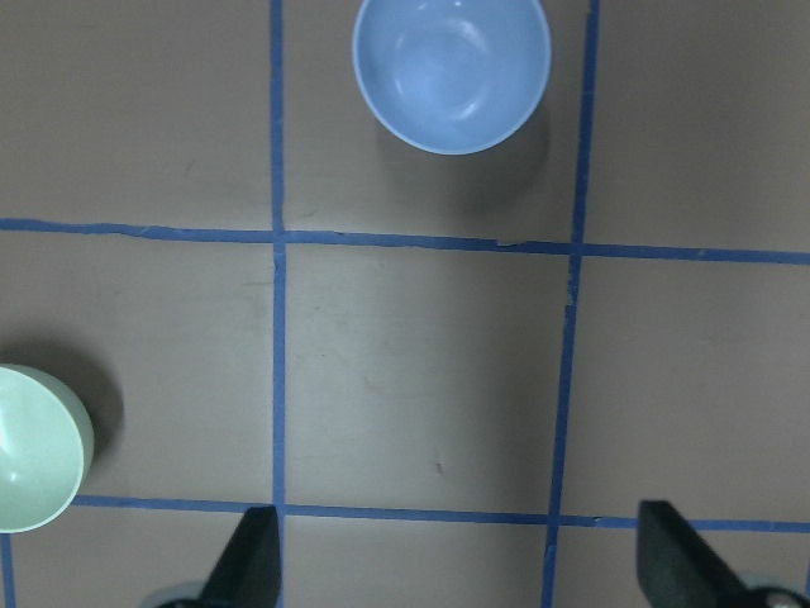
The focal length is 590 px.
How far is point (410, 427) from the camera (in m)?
0.493
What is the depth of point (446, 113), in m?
0.433
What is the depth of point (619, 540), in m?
0.515
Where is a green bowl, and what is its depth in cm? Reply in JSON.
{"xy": [46, 430], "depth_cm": 48.1}
